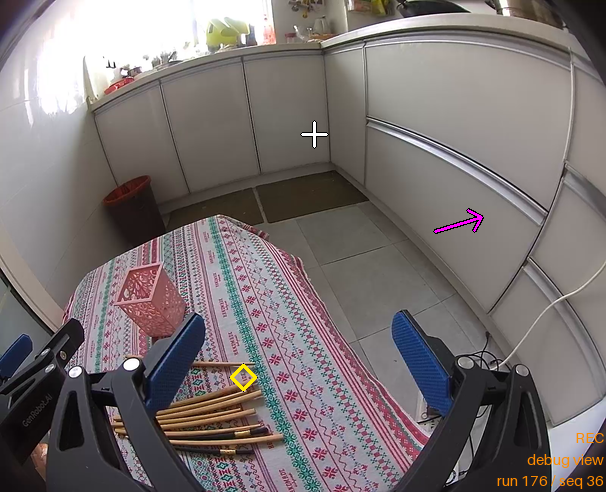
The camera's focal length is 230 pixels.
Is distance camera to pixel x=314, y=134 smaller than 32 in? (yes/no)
no
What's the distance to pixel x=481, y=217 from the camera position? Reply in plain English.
The camera is separated from pixel x=481, y=217 by 16.7 in.
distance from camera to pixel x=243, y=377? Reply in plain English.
The distance between the lens and pixel x=243, y=377 is 10.7 in.
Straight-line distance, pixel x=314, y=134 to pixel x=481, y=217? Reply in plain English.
The distance from pixel x=314, y=134 to pixel x=481, y=217 is 37.3 in.
